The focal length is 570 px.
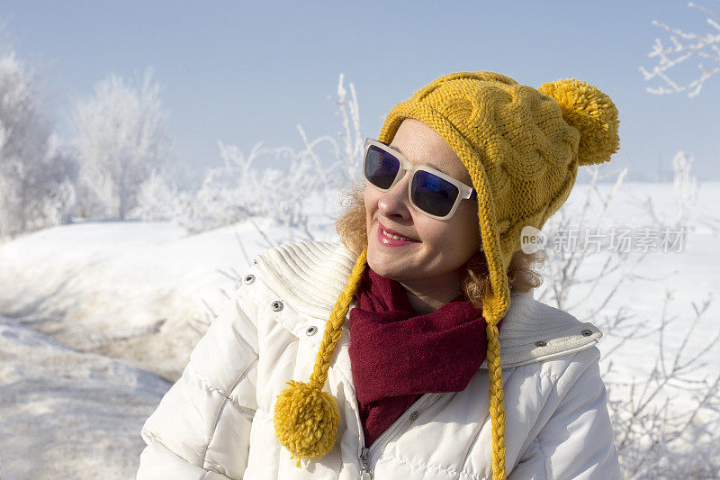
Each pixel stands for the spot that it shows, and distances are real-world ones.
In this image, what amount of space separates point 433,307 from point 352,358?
0.28 meters

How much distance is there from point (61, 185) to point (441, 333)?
15.8 meters

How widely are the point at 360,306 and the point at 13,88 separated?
17.2 meters

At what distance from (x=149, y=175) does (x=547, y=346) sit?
19.4 meters

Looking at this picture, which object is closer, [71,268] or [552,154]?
[552,154]

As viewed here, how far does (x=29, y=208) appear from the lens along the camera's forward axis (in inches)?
573

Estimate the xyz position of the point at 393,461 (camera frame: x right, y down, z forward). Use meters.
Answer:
(0.07, 0.49, 1.27)

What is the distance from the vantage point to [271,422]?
1352 millimetres

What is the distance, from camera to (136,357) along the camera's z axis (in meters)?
5.95

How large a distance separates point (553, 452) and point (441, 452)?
265 mm

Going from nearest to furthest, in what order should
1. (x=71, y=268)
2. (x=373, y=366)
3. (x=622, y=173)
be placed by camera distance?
(x=373, y=366)
(x=622, y=173)
(x=71, y=268)

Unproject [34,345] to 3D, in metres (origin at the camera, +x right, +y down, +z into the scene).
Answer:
(-2.50, 0.81, 4.41)

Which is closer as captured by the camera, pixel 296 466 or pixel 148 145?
pixel 296 466

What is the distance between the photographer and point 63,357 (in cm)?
410

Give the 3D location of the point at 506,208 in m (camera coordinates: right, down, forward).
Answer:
(0.34, -0.07, 1.33)

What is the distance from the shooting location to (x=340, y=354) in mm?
1361

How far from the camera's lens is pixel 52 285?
8.59 meters

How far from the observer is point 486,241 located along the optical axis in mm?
1291

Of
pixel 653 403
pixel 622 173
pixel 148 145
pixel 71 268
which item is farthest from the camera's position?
pixel 148 145

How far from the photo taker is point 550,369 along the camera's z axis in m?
1.35

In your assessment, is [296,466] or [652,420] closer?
[296,466]

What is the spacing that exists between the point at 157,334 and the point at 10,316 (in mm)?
3176

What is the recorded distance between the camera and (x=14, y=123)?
49.6ft
